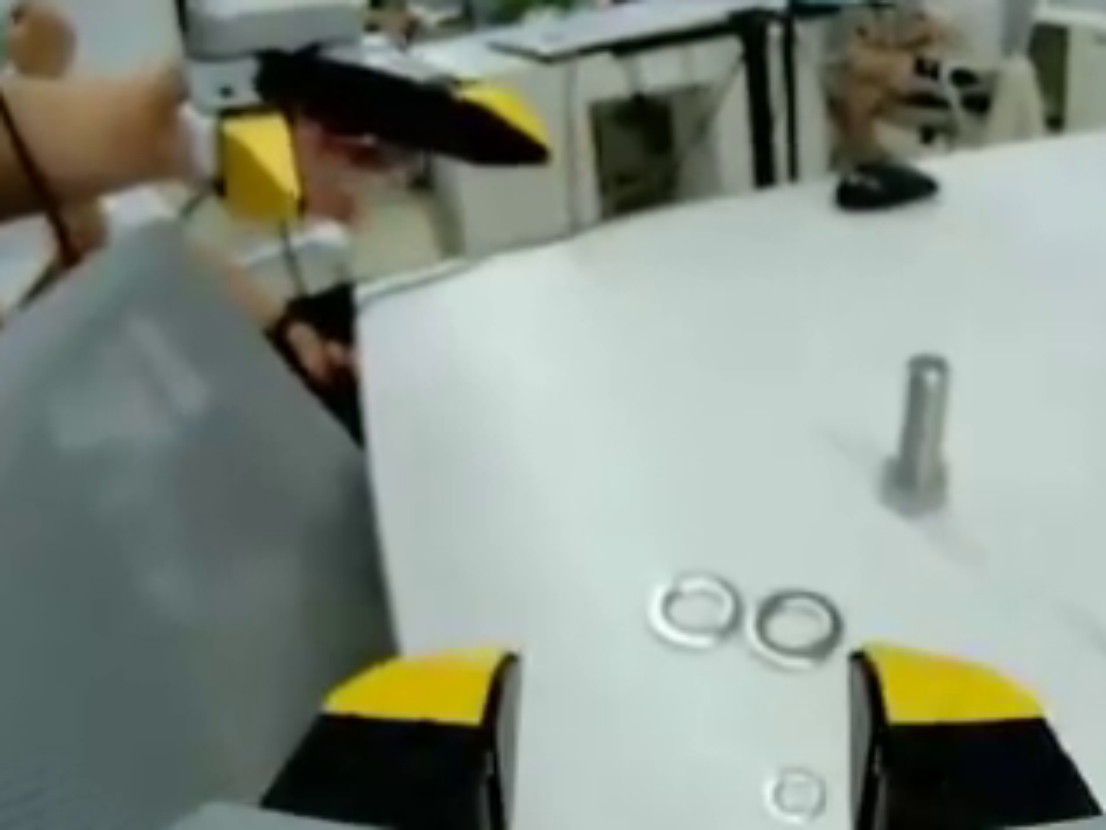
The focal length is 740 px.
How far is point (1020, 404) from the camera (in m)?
0.354
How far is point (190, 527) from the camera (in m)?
0.218
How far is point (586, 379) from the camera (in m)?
0.423
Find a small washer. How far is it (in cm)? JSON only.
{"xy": [694, 611], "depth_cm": 26.2}
